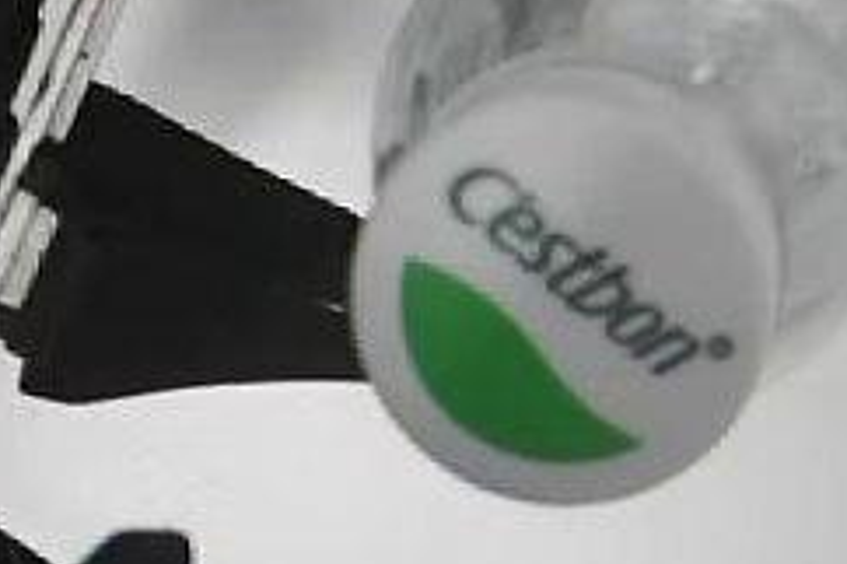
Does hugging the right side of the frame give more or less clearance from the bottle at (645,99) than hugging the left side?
less
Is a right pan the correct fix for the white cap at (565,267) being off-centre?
yes
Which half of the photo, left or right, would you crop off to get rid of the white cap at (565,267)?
right
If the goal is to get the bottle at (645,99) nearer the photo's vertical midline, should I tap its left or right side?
right
